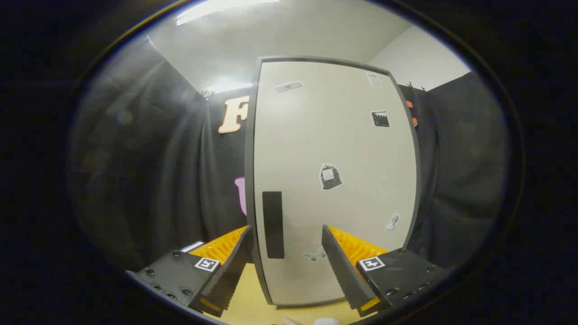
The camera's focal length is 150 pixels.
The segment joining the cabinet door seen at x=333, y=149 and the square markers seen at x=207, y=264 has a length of 25.1 centimeters.
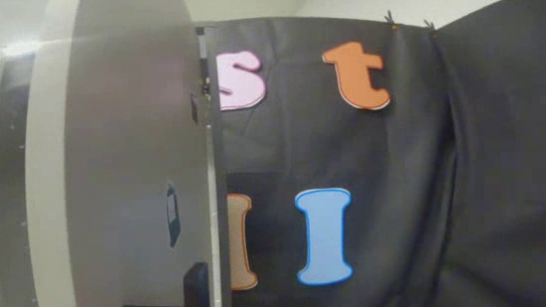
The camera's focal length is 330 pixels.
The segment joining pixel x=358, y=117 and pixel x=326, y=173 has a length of 22.3 centimeters.
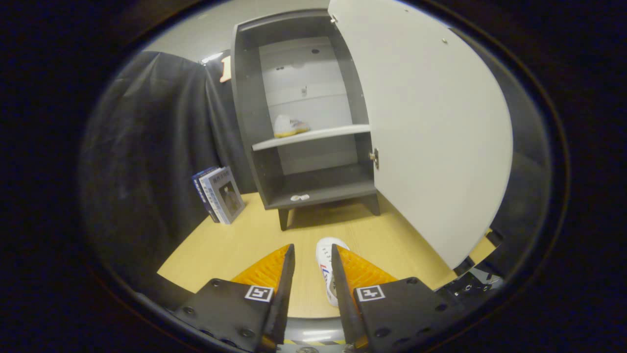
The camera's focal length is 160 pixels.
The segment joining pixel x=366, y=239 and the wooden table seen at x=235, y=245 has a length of 44.9 centimeters.
